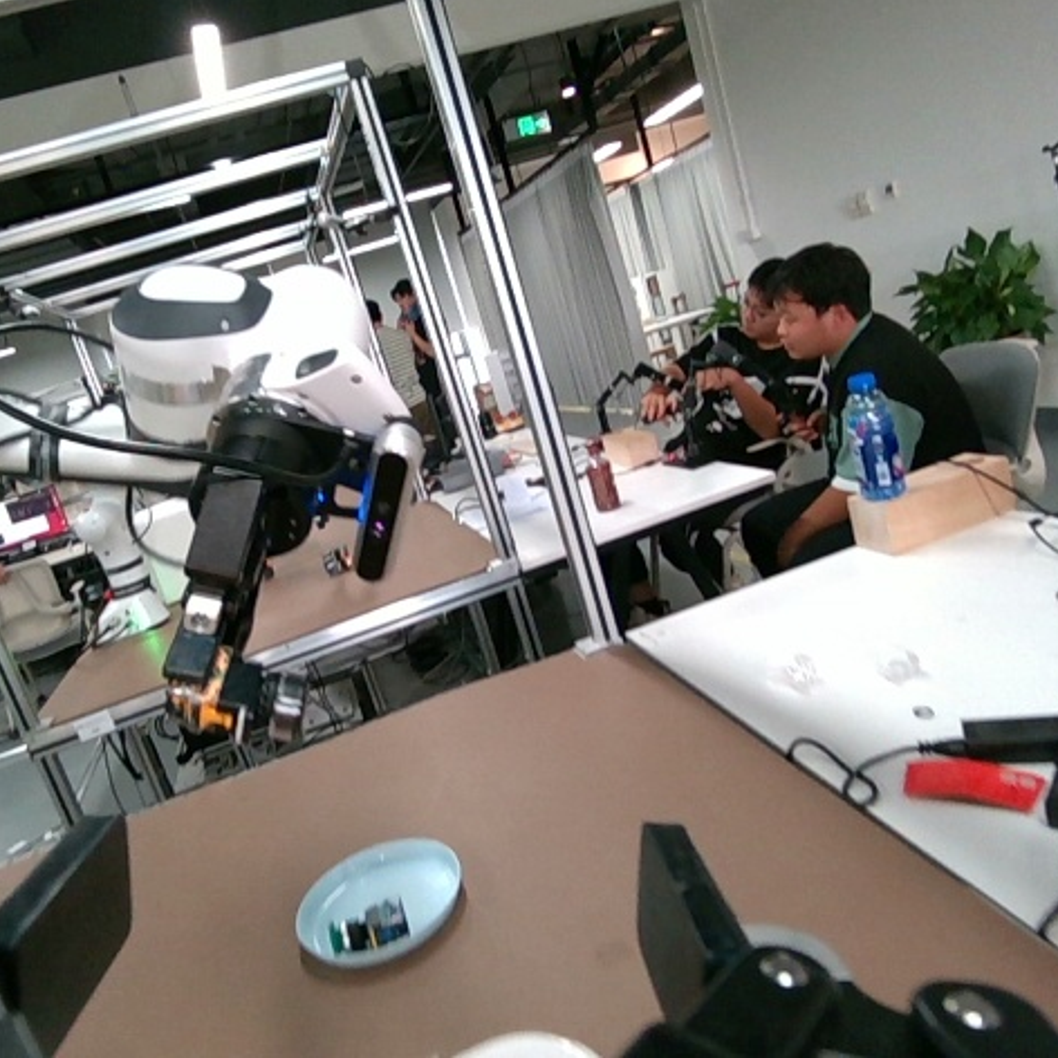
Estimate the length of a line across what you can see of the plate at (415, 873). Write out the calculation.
Actual size ≈ 18.0 cm
Opposite edges: (302, 943), (458, 865)
Size in pixels = √((458 − 302)² + (943 − 865)²) = 174 px
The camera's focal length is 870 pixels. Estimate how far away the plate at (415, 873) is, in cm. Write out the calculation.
Distance from the camera = focal length × actual size ÷ size in pixels = 870 × 18.0 ÷ 174 = 90.0 cm
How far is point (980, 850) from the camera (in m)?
0.763
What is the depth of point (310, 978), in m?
0.858
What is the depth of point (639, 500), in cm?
253.0
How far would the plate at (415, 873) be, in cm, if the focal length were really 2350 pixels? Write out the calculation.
Distance from the camera = focal length × actual size ÷ size in pixels = 2350 × 18.0 ÷ 174 = 243.1 cm
